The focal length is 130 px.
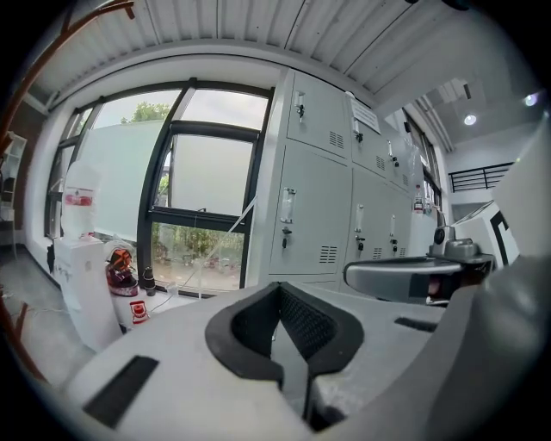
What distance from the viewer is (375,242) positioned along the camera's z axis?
0.499 meters

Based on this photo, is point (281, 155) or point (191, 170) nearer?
point (281, 155)

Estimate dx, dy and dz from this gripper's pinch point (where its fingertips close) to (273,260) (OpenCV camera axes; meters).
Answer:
(-0.019, 0.071, 0.271)

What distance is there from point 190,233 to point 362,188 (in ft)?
4.113

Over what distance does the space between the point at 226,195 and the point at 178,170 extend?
547 mm

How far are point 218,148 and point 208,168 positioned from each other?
0.212 metres

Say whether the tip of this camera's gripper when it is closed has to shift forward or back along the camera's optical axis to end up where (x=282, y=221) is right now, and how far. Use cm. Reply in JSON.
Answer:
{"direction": "forward", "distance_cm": 27.9}

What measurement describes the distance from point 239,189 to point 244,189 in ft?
0.158

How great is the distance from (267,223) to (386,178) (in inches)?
25.24

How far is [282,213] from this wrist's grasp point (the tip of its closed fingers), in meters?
0.289

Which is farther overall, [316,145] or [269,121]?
[269,121]

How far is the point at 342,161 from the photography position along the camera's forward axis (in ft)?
1.484

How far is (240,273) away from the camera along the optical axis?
1.064 meters

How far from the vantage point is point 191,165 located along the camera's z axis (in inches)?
41.12

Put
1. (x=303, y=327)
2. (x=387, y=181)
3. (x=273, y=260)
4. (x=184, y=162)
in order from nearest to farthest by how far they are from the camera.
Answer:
(x=303, y=327), (x=273, y=260), (x=387, y=181), (x=184, y=162)

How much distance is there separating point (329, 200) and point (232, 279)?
3.549 feet

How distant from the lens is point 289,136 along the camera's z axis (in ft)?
1.306

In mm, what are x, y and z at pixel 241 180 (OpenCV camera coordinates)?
(-325, -359, 1149)

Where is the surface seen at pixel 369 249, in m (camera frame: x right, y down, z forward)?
(0.403, 0.131, 0.488)

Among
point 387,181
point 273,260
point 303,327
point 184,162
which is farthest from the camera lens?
point 184,162

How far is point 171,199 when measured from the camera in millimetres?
1029

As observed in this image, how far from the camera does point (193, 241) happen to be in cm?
102.0

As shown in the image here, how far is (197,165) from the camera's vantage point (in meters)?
1.058

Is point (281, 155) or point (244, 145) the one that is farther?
point (244, 145)

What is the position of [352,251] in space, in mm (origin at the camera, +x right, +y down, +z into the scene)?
(296, 124, 460)

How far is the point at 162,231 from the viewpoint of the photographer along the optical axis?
3.118 ft

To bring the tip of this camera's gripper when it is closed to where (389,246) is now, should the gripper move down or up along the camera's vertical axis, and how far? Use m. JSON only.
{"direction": "down", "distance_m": 0.086}
